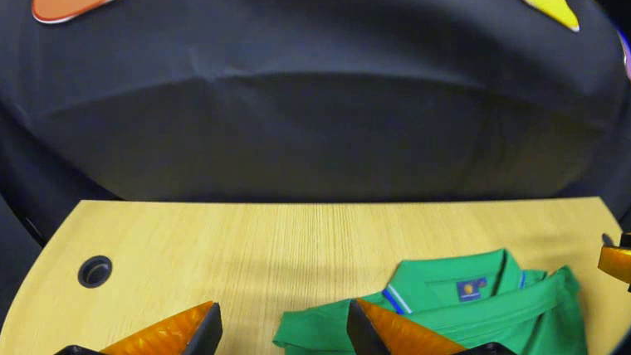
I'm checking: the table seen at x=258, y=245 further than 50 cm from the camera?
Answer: No
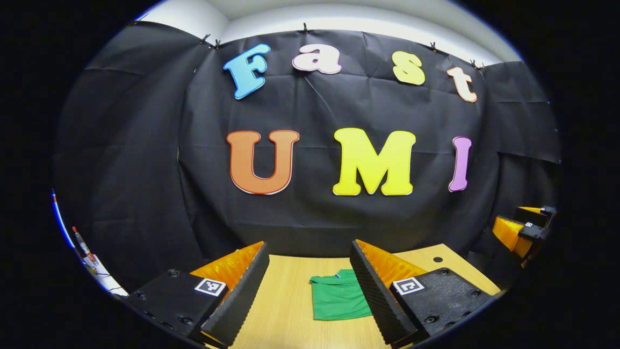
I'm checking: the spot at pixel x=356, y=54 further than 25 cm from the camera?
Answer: Yes
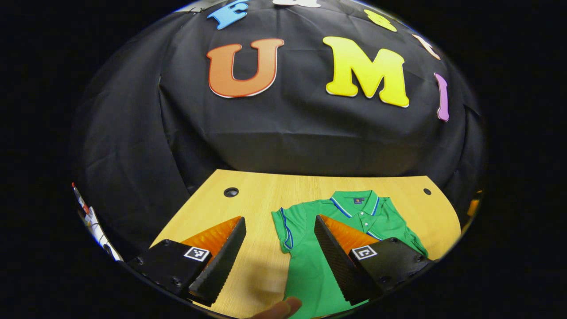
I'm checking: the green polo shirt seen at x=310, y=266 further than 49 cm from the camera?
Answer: No
